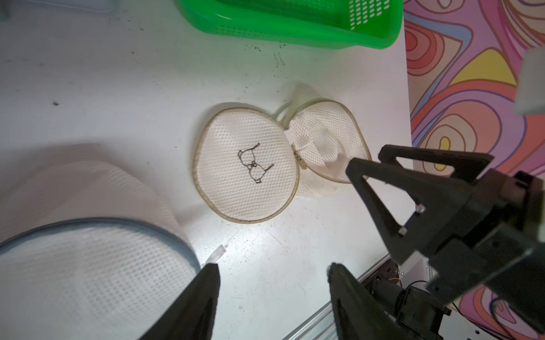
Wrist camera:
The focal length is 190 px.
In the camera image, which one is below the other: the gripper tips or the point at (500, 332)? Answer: In the camera image, the point at (500, 332) is below the gripper tips.
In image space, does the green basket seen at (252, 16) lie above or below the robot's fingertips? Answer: The green basket seen at (252, 16) appears above the robot's fingertips in the image.
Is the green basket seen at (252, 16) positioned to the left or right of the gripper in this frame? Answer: In the photo, the green basket seen at (252, 16) is found to the left of the gripper.
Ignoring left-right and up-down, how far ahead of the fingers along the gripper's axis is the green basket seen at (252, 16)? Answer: The gripper's remaining advance to be level with the green basket seen at (252, 16) is 6.6 inches.
